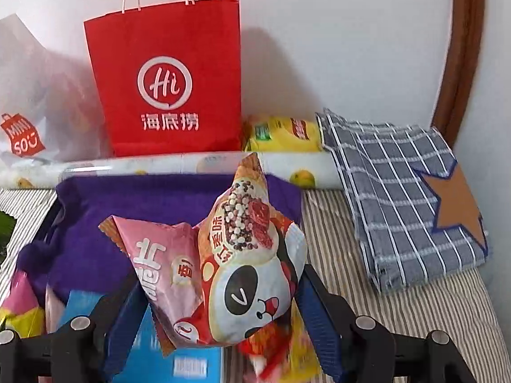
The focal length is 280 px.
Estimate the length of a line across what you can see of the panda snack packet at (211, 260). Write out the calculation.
True span ≈ 6.0 cm
Endpoints: (146, 294), (289, 220)
Apparent span = √((289 - 146)² + (294 - 220)²) = 161 px
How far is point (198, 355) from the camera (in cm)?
19.0
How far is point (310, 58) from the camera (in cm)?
44.8
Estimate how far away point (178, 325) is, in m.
0.09
